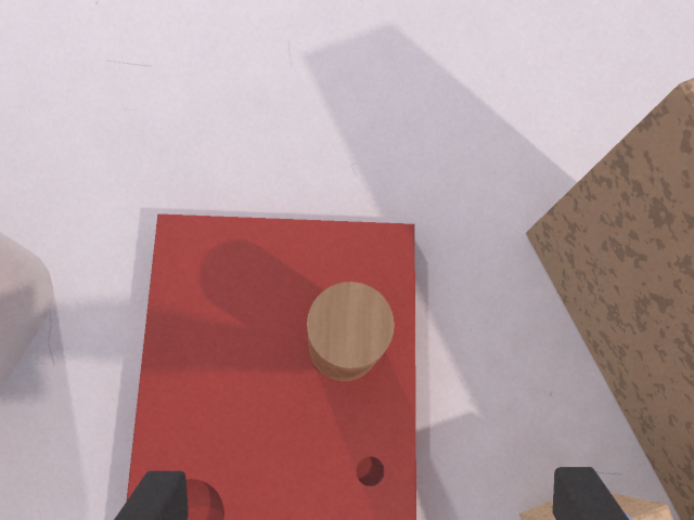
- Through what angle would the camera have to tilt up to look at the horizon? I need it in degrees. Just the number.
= 74
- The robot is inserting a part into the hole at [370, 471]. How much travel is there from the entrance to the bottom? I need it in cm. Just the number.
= 0.5
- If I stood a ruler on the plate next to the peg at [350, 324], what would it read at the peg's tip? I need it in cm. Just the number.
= 4.0
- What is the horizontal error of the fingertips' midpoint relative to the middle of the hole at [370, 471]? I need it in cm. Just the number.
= 0.5
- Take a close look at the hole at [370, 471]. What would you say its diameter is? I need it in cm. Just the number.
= 0.8
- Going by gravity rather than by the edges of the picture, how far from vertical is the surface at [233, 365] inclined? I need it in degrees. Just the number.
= 90
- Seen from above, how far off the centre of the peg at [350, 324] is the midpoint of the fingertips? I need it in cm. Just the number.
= 3.7
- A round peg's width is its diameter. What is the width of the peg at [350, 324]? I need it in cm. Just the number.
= 2.2
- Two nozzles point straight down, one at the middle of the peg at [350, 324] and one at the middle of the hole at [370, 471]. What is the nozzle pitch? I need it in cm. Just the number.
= 3.8
